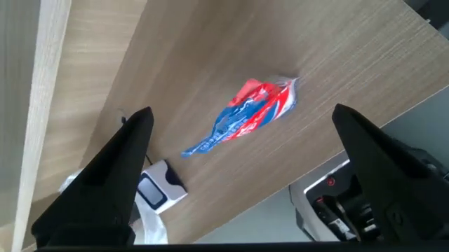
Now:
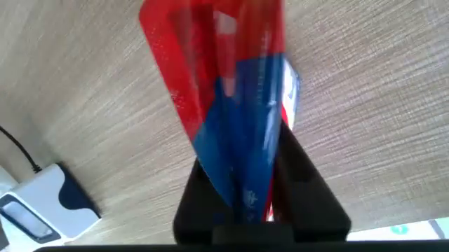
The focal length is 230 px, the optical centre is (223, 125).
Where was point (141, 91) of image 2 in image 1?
[204, 107]
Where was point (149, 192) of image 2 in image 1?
[213, 166]
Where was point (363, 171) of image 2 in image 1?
[311, 121]
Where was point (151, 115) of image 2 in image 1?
[210, 118]
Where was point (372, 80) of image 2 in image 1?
[299, 77]
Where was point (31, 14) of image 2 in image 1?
[154, 83]
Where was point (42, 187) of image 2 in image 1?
[157, 170]
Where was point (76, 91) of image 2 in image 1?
[174, 115]
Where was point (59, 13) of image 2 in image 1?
[166, 79]
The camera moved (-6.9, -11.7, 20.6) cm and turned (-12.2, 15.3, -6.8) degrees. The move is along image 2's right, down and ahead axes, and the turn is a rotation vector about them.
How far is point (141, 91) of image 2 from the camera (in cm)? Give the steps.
In image 1: (204, 107)
Lens distortion: small
Corrected for the turn = (204, 107) rotated by (12.2, -15.3, 6.8) degrees = (143, 47)
Parallax in y = 47 − 91 = -44 px
Pixels from centre = 47 − 125 = -78 px
Depth = (focal length × move down − pixels from centre × move ahead) / parallax = (230 × (-11.7) − (-78) × 20.6) / (-44) = (-2691 − (-1606.8)) / (-44) = -1084.2 / (-44) = 24.6 cm
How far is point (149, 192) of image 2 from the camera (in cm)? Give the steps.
In image 1: (213, 166)
Lens distortion: small
Corrected for the turn = (213, 166) rotated by (12.2, -15.3, 6.8) degrees = (148, 112)
Parallax in y = 112 − 192 = -80 px
Pixels from centre = 112 − 125 = -13 px
Depth = (focal length × move down − pixels from centre × move ahead) / parallax = (230 × (-11.7) − (-13) × 20.6) / (-80) = (-2691 − (-267.8)) / (-80) = -2423.2 / (-80) = 30.3 cm
